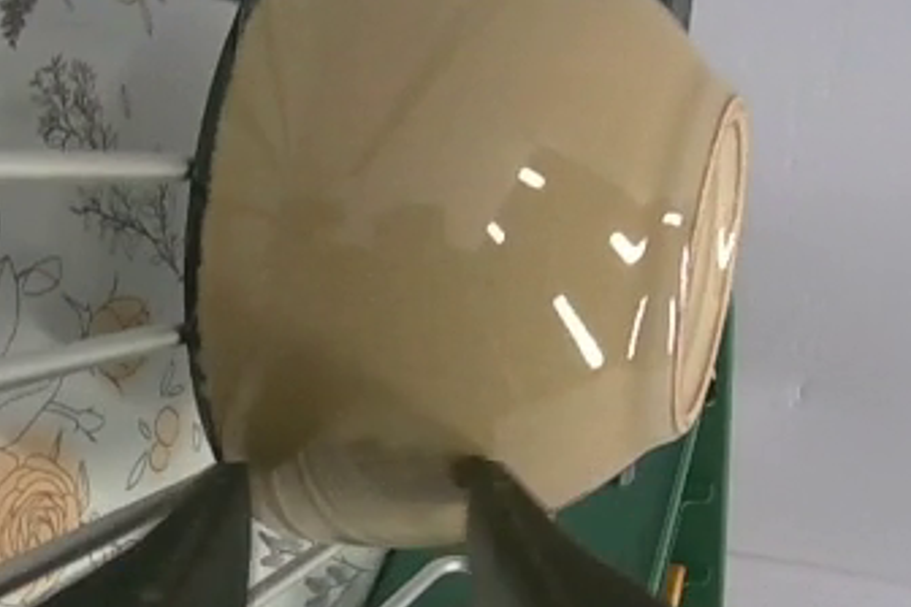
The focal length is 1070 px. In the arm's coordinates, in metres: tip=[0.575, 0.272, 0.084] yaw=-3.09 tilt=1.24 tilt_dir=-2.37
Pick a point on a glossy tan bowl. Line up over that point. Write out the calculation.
Glossy tan bowl: pixel (467, 204)
Where the gripper would land: (354, 482)
Error right in the picture ~ 0.000 m
Error up in the picture ~ 0.039 m
Picture right, in the arm's axes = (cos(yaw), sin(yaw)) = (cos(-3.09), sin(-3.09)) = (-0.999, -0.052)
Picture up, in the arm's axes = (-sin(yaw), cos(yaw)) = (0.052, -0.999)
Move = error right * picture right + error up * picture up = 0.000 * (-0.999, -0.052) + 0.039 * (0.052, -0.999) = (0.002, -0.039) m
Target = tip + move = (0.575, 0.272) + (0.002, -0.039) = (0.577, 0.233) m
Length of the move = sqrt(0.002**2 + (-0.039)**2) = 0.039 m
Already lined up (within 0.02 m)? 0.039 >= 0.02, so no
